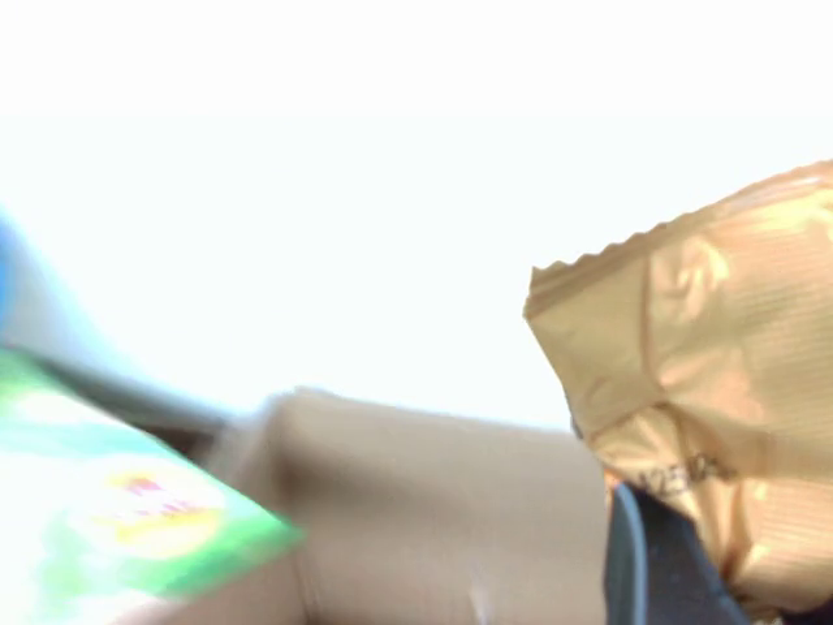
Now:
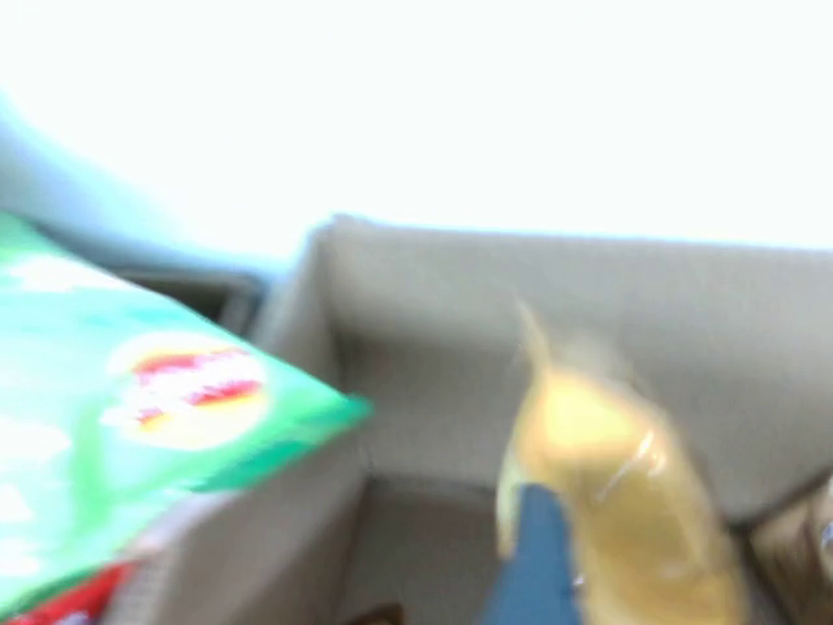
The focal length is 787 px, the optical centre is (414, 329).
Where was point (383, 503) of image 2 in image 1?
out of view
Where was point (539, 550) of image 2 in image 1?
on the gripper
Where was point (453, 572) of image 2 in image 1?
out of view
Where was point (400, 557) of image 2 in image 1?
out of view
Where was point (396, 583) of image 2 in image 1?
out of view
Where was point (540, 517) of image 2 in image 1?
on the gripper
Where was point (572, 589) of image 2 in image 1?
on the gripper
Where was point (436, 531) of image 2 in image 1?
out of view
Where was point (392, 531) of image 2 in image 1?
out of view
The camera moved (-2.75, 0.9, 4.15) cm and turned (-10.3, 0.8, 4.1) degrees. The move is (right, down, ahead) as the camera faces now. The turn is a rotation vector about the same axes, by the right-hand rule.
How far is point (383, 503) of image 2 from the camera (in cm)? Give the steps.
In image 1: out of view, so can't triangulate
Estimated depth ≈ 40.2 cm
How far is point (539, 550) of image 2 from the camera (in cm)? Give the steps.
In image 1: it moves with the camera, so can't triangulate
Estimated depth ≈ 9.3 cm
